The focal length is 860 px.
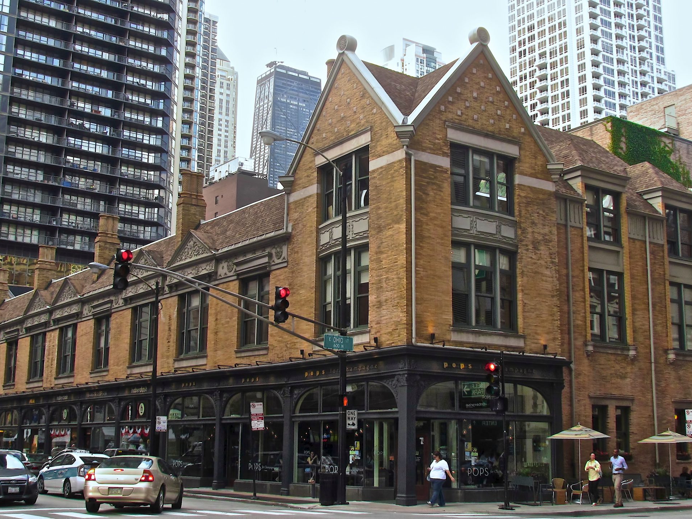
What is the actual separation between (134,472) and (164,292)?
20.4m

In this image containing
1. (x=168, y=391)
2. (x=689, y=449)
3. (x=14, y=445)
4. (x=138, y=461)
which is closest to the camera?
(x=138, y=461)

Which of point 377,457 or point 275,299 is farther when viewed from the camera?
point 377,457

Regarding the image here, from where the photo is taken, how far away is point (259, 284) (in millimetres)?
34766

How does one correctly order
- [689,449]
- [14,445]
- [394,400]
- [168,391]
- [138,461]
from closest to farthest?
[138,461], [394,400], [689,449], [168,391], [14,445]

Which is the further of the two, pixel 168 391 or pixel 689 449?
pixel 168 391

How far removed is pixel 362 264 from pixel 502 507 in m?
9.16

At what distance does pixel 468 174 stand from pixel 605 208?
23.8 ft

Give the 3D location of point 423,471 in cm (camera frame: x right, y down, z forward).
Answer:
(237, 646, 2609)

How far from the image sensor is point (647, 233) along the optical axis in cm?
3405

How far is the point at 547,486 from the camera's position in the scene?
2751 cm

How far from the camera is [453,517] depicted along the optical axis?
67.9ft

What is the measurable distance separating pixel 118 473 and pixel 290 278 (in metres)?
12.6

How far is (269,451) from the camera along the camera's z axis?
3194cm

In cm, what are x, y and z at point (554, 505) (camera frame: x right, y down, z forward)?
(636, 749, 2612)

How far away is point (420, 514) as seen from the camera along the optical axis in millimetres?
21696

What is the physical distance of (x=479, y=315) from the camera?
28.2 meters

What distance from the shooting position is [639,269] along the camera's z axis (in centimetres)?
3352

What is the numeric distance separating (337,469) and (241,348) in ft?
28.8

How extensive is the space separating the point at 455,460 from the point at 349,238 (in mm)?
8086

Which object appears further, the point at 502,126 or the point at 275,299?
the point at 502,126

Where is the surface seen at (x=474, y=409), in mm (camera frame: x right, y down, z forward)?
(4057, 4742, 27159)

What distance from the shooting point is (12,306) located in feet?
208
